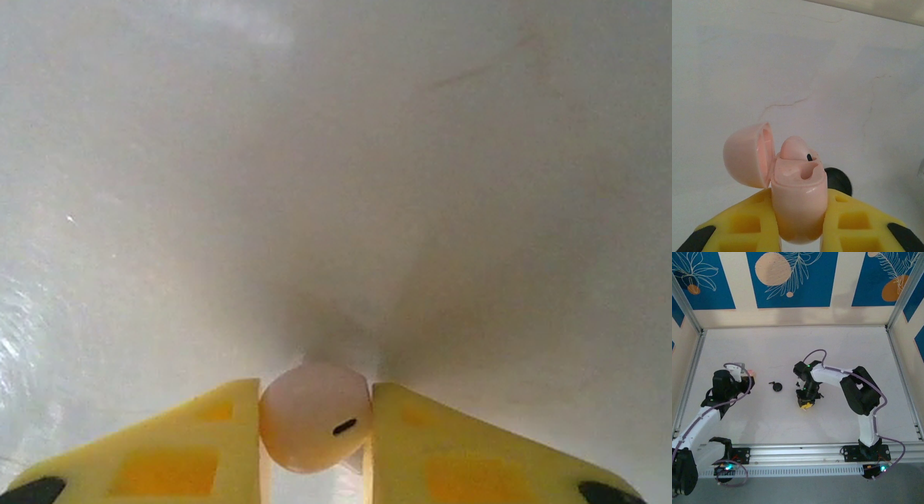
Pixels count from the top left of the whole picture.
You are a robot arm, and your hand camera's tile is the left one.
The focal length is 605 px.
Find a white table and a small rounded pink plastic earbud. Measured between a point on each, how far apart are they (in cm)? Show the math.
White table: pixel (286, 60), depth ≈ 6.2 cm
Small rounded pink plastic earbud: pixel (314, 417), depth ≈ 7.9 cm
Gap across the image ≈ 4.3 cm
Depth gap = 7.9 - 6.2 = 1.7 cm
Total distance = √(gap across the image² + depth gap²) = √(4.3² + 1.7²) = 4.6 cm
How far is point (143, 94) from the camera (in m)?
0.07
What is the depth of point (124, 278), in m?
0.10
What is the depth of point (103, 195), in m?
0.08
